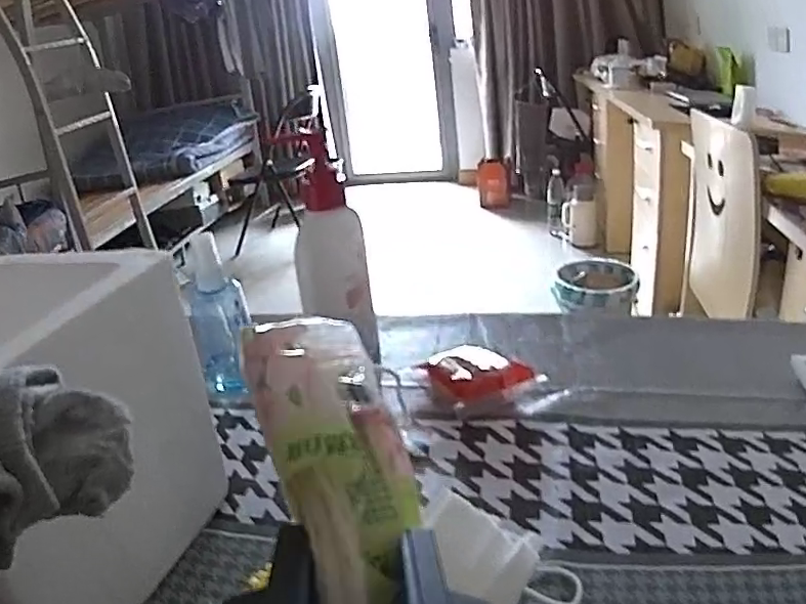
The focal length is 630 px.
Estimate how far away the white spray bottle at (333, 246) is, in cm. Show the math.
Actual size ~ 4.7 cm
Endpoints: (294, 253), (365, 242)
Apparent size = sqrt((365 - 294)**2 + (253 - 242)**2) = 72 px
Depth = focal length * actual size / apparent size = 630 * 4.7 / 72 = 41.1 cm
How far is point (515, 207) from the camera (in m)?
3.299
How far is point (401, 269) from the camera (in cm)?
269.2
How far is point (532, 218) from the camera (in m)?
3.091
